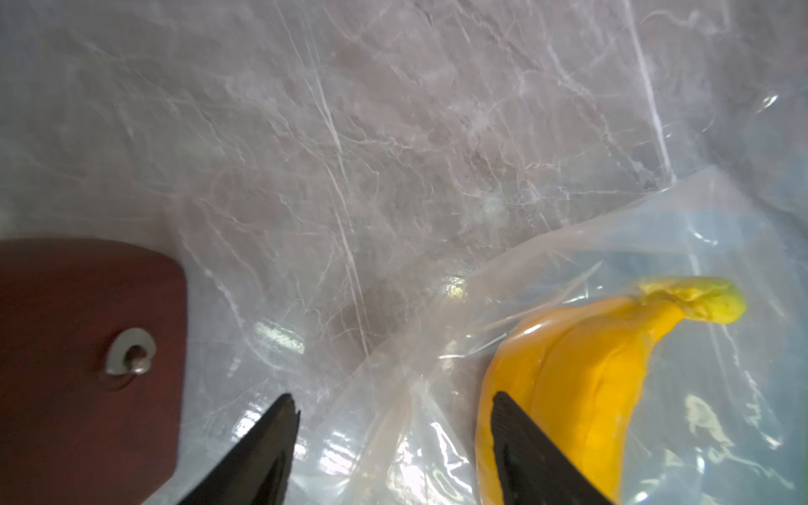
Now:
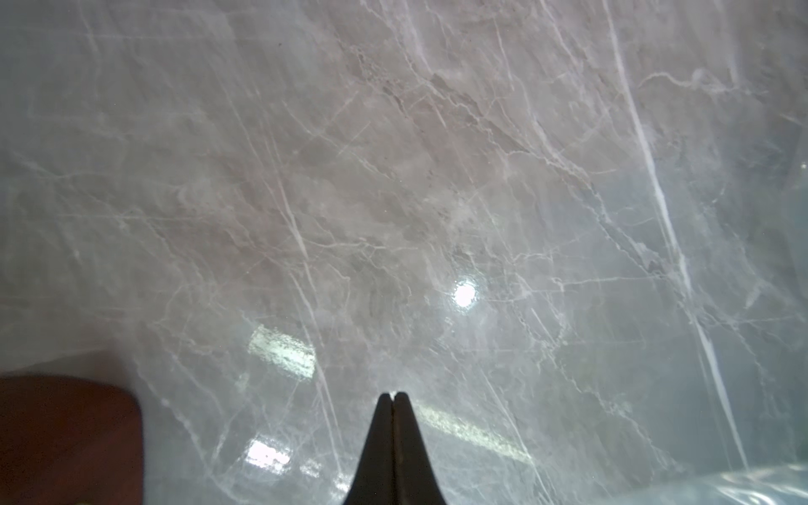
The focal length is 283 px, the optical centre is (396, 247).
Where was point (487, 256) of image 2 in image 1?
[503, 163]
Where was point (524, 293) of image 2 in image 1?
[534, 198]
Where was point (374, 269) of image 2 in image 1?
[401, 166]
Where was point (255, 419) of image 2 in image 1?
[290, 294]
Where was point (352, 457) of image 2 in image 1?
[376, 334]
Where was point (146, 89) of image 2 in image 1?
out of view
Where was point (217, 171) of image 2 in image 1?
[261, 65]
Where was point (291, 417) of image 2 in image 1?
[322, 294]
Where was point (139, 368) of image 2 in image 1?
[185, 239]
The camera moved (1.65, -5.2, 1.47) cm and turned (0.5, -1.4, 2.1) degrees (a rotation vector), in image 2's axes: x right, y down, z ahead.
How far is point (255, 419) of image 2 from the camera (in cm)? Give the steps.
In image 1: (290, 294)
Lens distortion: small, but non-square pixels can throw off triangulation
Depth by eye: about 13.8 cm
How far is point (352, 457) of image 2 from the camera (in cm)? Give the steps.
In image 1: (376, 334)
Lens distortion: small, but non-square pixels can throw off triangulation
Depth by eye: about 14.2 cm
